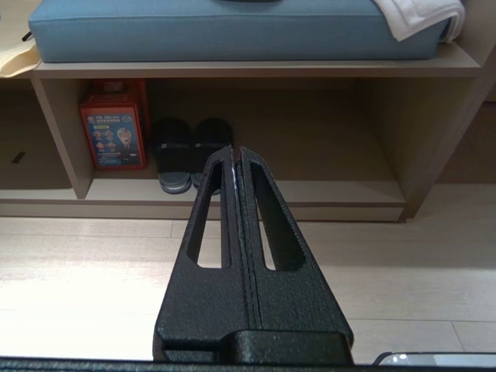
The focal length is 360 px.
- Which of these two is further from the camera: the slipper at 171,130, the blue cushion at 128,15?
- Farther: the slipper
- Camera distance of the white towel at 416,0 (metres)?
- Close to 0.581 m.
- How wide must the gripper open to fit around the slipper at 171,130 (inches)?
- Just about 3.8 in.
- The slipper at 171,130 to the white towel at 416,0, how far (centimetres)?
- Best guess: 63.4 cm.
